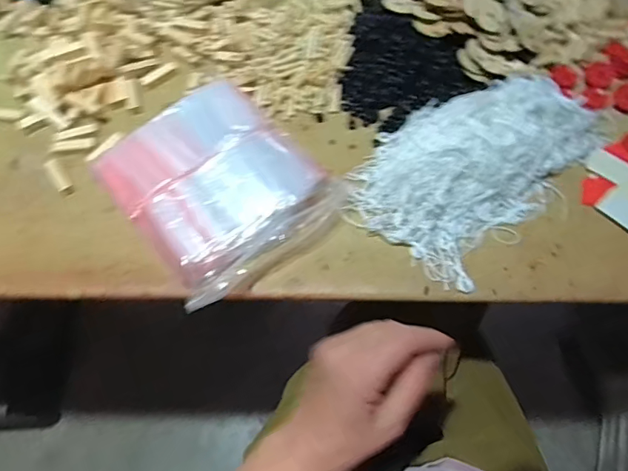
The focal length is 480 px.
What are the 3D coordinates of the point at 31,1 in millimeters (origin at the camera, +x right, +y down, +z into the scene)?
(-326, -271, 580)

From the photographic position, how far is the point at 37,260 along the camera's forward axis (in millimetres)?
463

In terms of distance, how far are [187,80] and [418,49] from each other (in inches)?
9.72

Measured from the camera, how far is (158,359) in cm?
113.0

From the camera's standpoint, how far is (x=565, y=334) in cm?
98.4

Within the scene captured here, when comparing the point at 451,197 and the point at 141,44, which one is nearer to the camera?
the point at 451,197

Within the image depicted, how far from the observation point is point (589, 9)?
1.622 feet

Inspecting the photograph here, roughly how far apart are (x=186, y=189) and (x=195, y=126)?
72 mm

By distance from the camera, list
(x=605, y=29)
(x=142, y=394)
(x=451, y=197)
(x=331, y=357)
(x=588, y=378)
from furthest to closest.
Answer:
(x=142, y=394) > (x=588, y=378) > (x=605, y=29) > (x=451, y=197) > (x=331, y=357)

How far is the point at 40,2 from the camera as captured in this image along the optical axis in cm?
58.3

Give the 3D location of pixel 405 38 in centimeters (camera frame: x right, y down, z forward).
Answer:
(9.7, -20.7, 49.7)

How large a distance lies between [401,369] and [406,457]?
0.645 feet

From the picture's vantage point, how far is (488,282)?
0.42 m

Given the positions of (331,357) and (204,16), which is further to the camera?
(204,16)

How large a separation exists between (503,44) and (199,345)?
2.901ft

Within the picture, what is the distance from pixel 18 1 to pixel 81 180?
256 millimetres

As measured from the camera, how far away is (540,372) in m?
1.10

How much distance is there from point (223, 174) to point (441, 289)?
0.736 feet

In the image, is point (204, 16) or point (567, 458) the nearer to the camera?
point (204, 16)

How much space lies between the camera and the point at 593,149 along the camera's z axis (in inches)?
17.63

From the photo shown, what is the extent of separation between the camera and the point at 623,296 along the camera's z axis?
1.304ft

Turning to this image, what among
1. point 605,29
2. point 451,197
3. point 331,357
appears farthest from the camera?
point 605,29

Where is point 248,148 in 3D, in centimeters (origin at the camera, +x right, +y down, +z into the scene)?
(-6.2, -8.3, 46.3)
